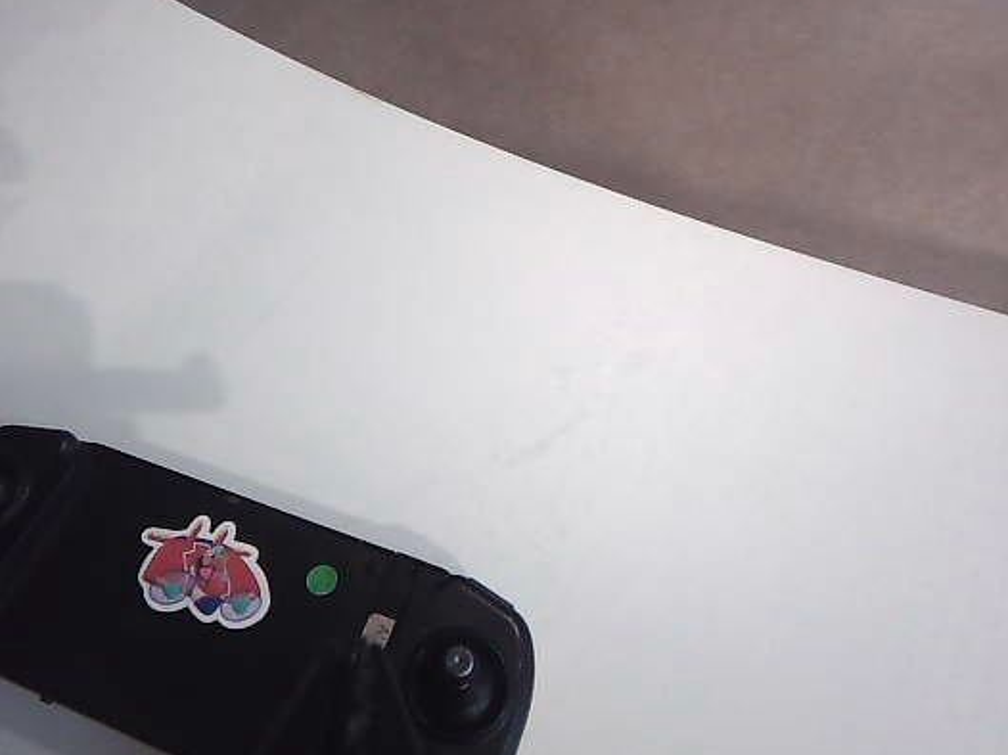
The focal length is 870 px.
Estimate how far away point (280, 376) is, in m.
0.35
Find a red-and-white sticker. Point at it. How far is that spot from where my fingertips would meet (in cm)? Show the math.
Where the fingertips would meet: at (356, 683), depth ≈ 9.6 cm
Red-and-white sticker: at (202, 573), depth ≈ 28.9 cm
Forward = object depth - fingertip depth = 28.9 - 9.6 = 19.3 cm
Right of the fingertips ≈ -6.9 cm
Down from the fingertips ≈ 3.9 cm
Straight-line distance = sqrt(forward^2 + right^2 + down^2) = sqrt(19.3^2 + (-6.9)^2 + 3.9^2) = 20.9 cm
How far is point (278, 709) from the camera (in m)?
0.26
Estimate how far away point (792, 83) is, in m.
1.22
